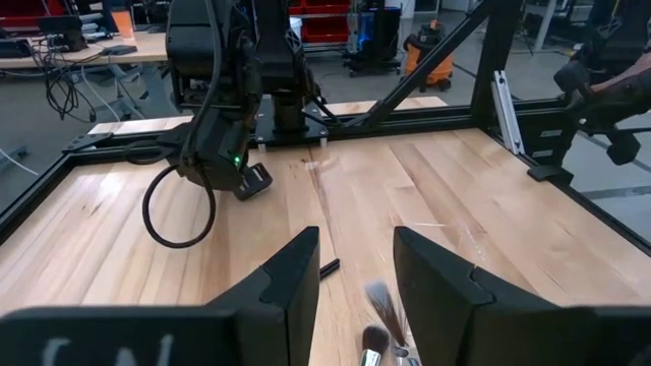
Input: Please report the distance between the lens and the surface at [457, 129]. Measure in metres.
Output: 0.638 metres
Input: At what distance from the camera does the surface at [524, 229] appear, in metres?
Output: 0.400 metres
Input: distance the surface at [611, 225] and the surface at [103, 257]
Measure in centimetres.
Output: 60.5 centimetres
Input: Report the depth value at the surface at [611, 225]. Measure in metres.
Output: 0.400 metres
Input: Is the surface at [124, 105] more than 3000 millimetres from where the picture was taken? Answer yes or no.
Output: no
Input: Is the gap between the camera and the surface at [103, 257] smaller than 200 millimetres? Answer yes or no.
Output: no
